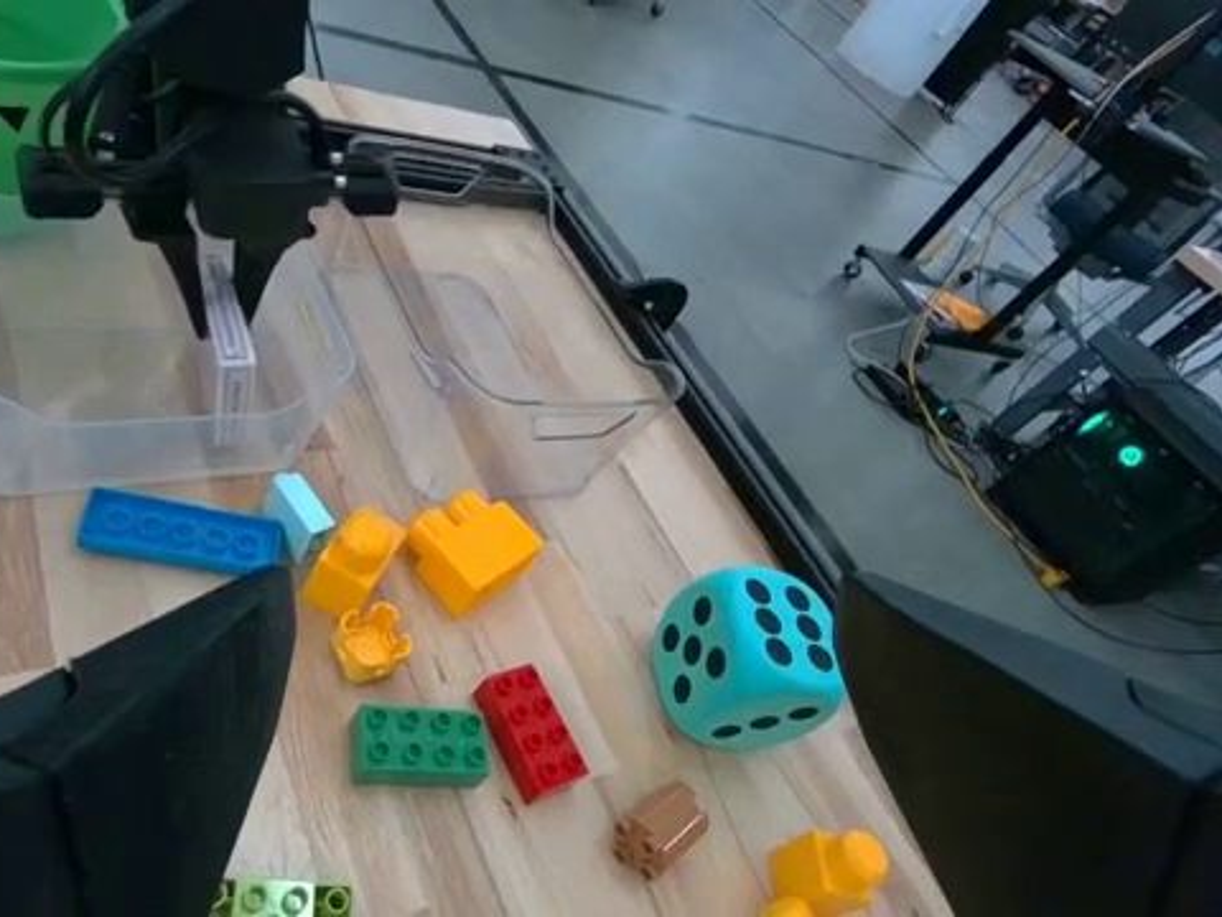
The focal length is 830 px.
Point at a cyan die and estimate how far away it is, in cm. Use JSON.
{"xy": [742, 658], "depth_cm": 44.5}
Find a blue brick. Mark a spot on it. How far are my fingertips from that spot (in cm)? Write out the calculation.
Where the fingertips would meet: at (570, 603), depth ≈ 10.9 cm
Blue brick: at (138, 526), depth ≈ 41.6 cm
Forward = object depth - fingertip depth = 41.6 - 10.9 = 30.7 cm
Right of the fingertips ≈ -18.8 cm
Down from the fingertips ≈ 1.3 cm
Distance = √(forward² + right² + down²) = √(30.7² + (-18.8)² + 1.3²) = 36.0 cm
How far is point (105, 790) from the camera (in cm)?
6.4
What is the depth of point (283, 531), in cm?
44.9
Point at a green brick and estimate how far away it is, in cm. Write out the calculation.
Pixel: (416, 742)
Edge pixels: (352, 746), (484, 746)
Apparent span = 484 - 352 = 132 px
Real span ≈ 6.5 cm
Distance from the camera = focal length · real span / apparent span = 830 · 6.5 / 132 = 40.9 cm
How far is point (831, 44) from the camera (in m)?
5.842
